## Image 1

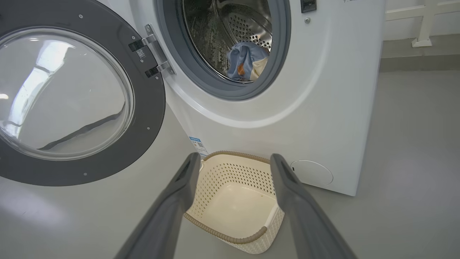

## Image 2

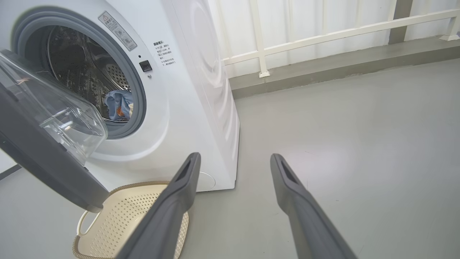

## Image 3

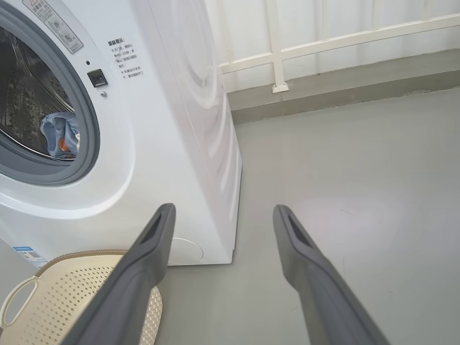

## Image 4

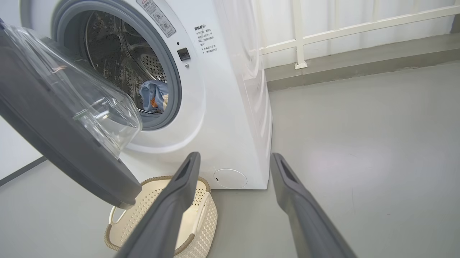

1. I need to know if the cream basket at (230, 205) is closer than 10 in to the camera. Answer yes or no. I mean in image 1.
no
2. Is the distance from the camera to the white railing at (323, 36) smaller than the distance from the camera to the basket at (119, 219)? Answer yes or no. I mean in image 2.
no
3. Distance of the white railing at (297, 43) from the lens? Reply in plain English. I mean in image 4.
The image puts the white railing at (297, 43) at a depth of 37.6 in.
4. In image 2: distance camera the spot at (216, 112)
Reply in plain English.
The camera sees the spot at (216, 112) at a depth of 19.6 in.
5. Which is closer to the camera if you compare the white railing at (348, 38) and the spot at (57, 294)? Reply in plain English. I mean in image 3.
In the comparison between the white railing at (348, 38) and the spot at (57, 294), the closer to the camera is the spot at (57, 294).
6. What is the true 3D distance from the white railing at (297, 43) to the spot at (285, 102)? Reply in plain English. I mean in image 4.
Going straight from the white railing at (297, 43) to the spot at (285, 102) covers 13.4 in.
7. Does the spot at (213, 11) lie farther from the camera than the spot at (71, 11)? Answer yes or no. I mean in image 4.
no
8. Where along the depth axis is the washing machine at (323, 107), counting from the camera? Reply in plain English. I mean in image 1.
The estimated depth of the washing machine at (323, 107) from the camera is 12.2 in.
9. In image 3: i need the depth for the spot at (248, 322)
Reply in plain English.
The spot at (248, 322) is at a depth of 17.2 in.
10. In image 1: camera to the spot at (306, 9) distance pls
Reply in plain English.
Along the camera's viewing axis, the spot at (306, 9) is 9.7 in out.
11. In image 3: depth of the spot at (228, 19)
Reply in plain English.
Relative to the camera, the spot at (228, 19) sits at a depth of 38.0 in.
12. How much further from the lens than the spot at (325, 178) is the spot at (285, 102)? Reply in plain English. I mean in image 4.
The spot at (285, 102) is more remote from the camera than the spot at (325, 178) by 16.2 in.
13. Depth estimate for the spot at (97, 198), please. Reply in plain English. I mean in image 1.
Seen from the camera, the spot at (97, 198) lies at a depth of 30.3 in.
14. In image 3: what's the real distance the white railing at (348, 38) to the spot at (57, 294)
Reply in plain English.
The real-world distance between the white railing at (348, 38) and the spot at (57, 294) is approximately 49.6 in.
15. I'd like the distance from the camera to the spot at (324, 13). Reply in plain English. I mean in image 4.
The distance from the camera to the spot at (324, 13) is 35.8 in.
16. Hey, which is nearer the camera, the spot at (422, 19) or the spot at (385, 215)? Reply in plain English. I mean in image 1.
Comparing the spot at (422, 19) and the spot at (385, 215), the smaller distance from the camera belongs to the spot at (385, 215).
